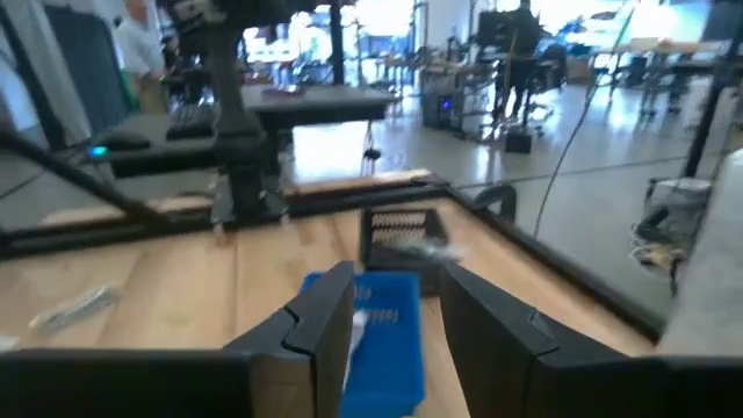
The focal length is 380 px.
How far do you have to raise or lower the gripper, in its own frame, to point straight at the blue bin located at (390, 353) in centimeters?
Answer:
down 19.6 centimetres
distance from camera to the blue bin in centimeters?
Answer:
35.7 centimetres
